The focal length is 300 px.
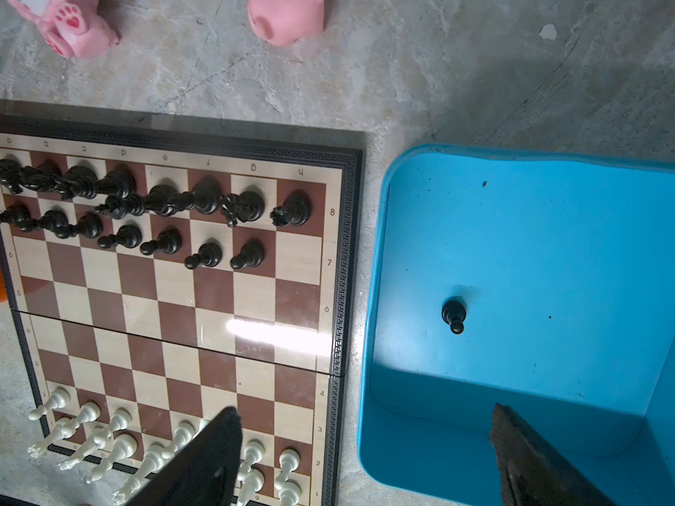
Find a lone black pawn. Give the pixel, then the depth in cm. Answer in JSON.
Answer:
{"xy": [454, 315], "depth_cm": 18.6}

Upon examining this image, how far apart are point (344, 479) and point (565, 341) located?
0.674ft

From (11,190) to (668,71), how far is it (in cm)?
38.5

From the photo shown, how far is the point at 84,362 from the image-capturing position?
277mm

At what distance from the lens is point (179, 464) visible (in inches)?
2.88

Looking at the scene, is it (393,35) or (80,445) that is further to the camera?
(80,445)

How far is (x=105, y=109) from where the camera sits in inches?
9.02

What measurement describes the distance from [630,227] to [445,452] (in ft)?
0.57

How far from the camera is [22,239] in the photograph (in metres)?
0.26

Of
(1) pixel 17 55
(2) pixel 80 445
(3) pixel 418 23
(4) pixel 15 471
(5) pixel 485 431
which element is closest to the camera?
(3) pixel 418 23

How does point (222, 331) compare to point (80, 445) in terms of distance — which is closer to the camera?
point (222, 331)

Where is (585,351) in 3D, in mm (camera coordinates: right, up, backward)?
(161, -59, -182)

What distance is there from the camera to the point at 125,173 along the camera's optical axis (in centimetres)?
21.6

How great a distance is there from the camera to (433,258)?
0.19m

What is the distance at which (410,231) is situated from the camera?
0.19 metres

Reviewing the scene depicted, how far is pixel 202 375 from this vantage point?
0.25m

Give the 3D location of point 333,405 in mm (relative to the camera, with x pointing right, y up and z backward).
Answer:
(-2, -105, -224)

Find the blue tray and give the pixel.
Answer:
(388, 265)

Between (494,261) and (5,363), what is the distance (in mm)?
453
